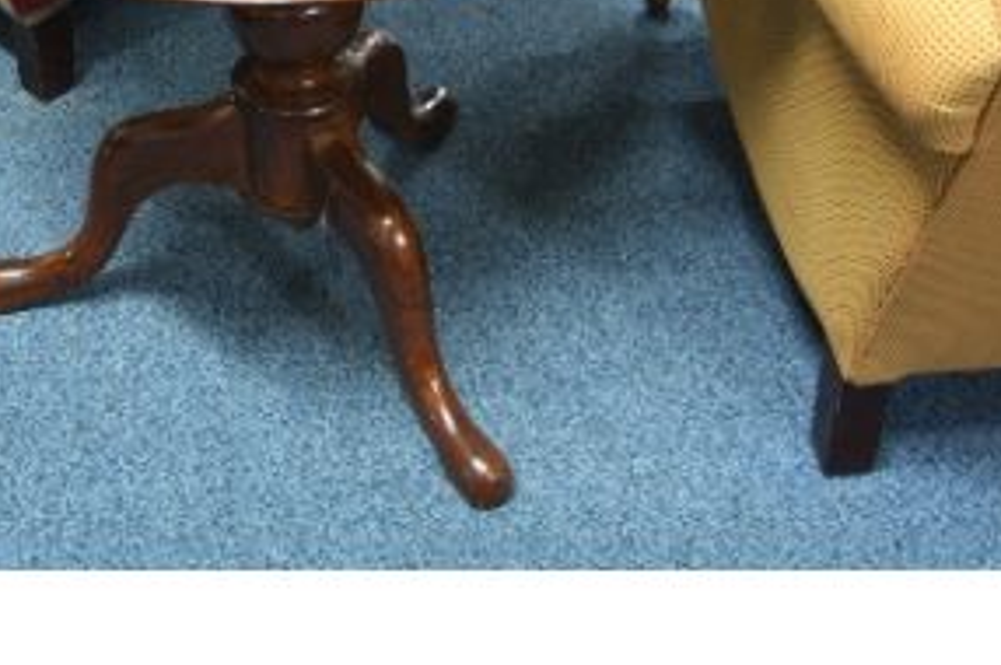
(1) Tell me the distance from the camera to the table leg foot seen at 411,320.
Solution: The camera is separated from the table leg foot seen at 411,320 by 6.3 ft.
